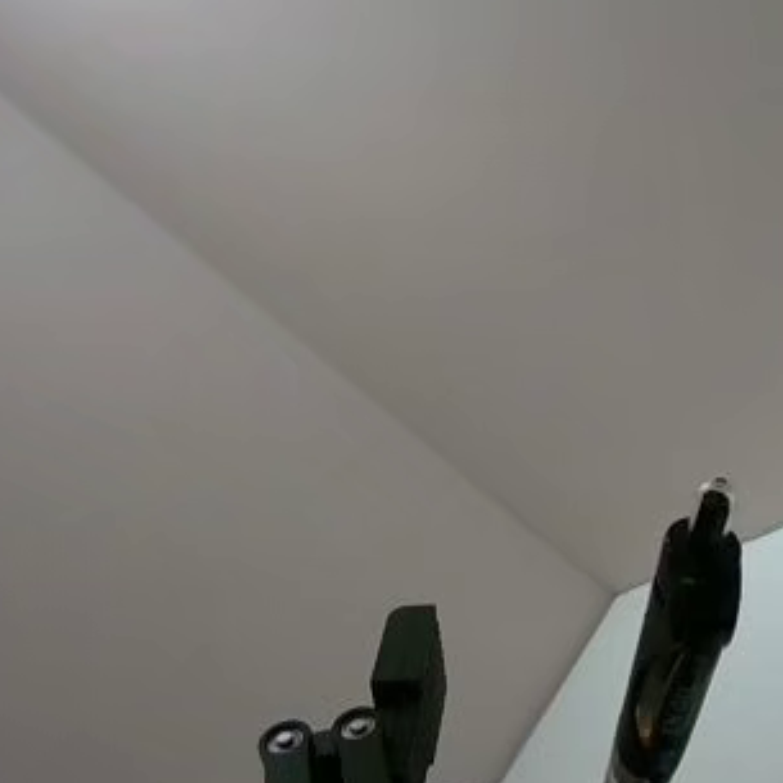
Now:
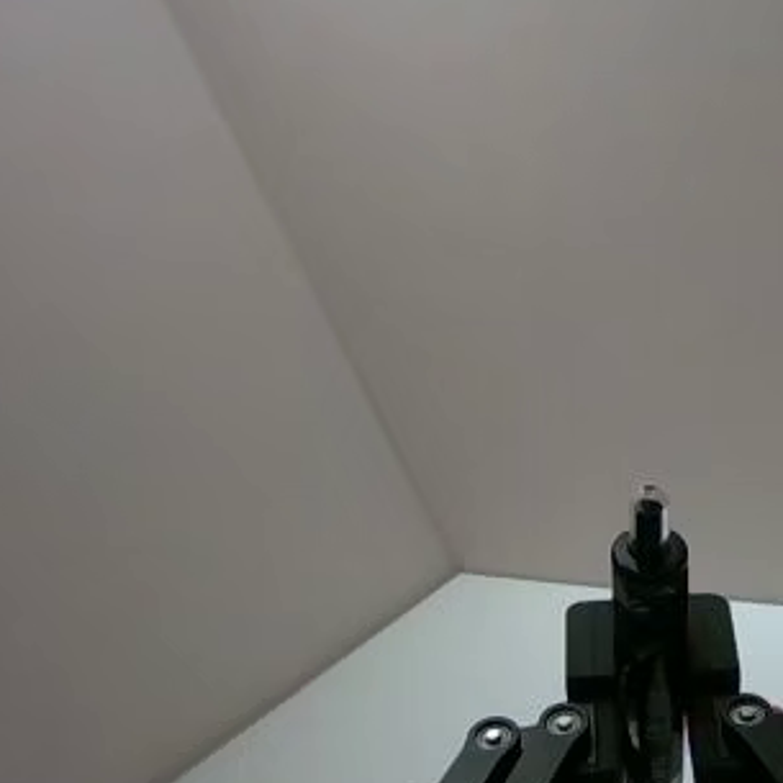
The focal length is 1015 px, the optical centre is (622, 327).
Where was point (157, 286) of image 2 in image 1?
[229, 450]
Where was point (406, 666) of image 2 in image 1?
[592, 695]
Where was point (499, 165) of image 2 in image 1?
[460, 201]
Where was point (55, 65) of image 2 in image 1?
[61, 298]
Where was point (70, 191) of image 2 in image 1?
[119, 400]
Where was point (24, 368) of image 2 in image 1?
[144, 569]
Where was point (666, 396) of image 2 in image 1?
[699, 338]
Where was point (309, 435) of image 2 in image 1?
[419, 526]
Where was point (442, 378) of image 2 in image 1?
[511, 422]
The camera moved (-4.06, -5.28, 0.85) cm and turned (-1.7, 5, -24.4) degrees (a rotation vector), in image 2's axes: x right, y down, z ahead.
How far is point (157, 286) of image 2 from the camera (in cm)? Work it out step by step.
In image 1: (229, 450)
Lens distortion: small
With the camera's turn undone = (229, 450) rotated by (1.7, -5, 24.4) degrees = (116, 226)
Parallax in y = 226 - 286 = -60 px
Pixels from centre = 226 - 327 = -101 px
Depth = (focal length * move down - pixels from centre * move ahead) / parallax = (1015 * (-5.28) - (-101) * 0.85) / (-60) = (-5359.2 - (-85.85)) / (-60) = -5273.35 / (-60) = 87.9 cm
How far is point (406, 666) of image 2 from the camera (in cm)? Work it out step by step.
In image 1: (592, 695)
Lens distortion: small
With the camera's turn undone = (592, 695) rotated by (1.7, -5, 24.4) degrees = (362, 603)
Parallax in y = 603 - 666 = -63 px
Pixels from centre = 603 - 327 = 276 px
Depth = (focal length * move down - pixels from centre * move ahead) / parallax = (1015 * (-5.28) - 276 * 0.85) / (-63) = (-5359.2 - 234.6) / (-63) = -5593.8 / (-63) = 88.8 cm
